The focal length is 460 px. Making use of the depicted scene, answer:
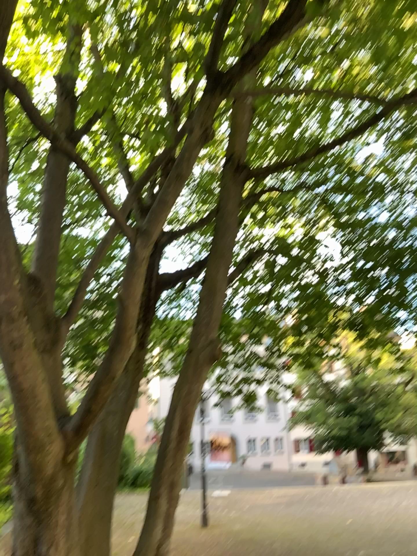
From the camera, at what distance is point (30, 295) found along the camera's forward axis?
271 centimetres

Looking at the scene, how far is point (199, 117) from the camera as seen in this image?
272cm

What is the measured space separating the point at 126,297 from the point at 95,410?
0.84 metres

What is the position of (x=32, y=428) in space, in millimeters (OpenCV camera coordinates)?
(-1118, 995, 2967)

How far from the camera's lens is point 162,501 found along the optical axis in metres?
3.61

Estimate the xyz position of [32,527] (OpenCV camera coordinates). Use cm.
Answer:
(-123, 179, 326)

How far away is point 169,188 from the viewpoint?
2.77 meters

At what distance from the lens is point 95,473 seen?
3480 mm

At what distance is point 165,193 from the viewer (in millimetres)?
2781

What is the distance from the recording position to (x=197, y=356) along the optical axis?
378cm

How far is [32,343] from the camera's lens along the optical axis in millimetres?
2705

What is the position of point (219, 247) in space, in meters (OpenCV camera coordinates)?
(0.10, -0.21, 3.98)

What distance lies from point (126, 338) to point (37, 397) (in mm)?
649

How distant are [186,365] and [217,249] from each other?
1.00m

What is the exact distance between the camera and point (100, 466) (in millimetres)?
3525
